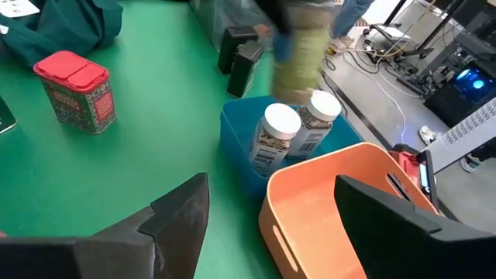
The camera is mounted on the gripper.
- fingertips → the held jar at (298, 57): 13.1 cm
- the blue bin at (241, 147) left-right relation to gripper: left
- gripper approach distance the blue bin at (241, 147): 18.9 cm
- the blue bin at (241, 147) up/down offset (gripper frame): down 6.0 cm
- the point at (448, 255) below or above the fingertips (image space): below
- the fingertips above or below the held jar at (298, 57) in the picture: below
